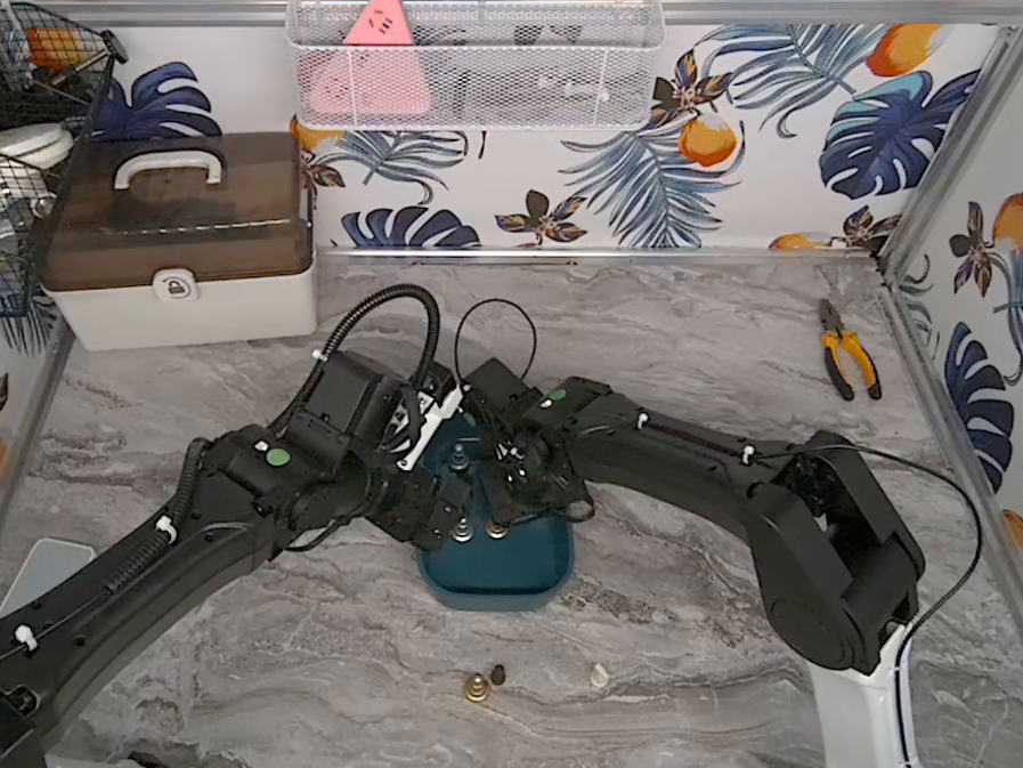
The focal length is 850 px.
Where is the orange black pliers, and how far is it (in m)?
(838, 342), 1.135 m
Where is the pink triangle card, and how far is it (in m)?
(379, 55), 0.942 m
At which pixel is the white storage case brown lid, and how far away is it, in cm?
(172, 239), 104.1 cm
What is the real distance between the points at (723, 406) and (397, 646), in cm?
50.5
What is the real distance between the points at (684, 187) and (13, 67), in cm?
87.6
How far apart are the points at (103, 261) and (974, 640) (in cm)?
105.6
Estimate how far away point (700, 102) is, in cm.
107.7
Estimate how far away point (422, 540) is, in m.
0.730
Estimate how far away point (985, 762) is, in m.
0.814
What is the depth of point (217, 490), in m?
0.550
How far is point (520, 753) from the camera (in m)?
0.822
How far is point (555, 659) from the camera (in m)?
0.877
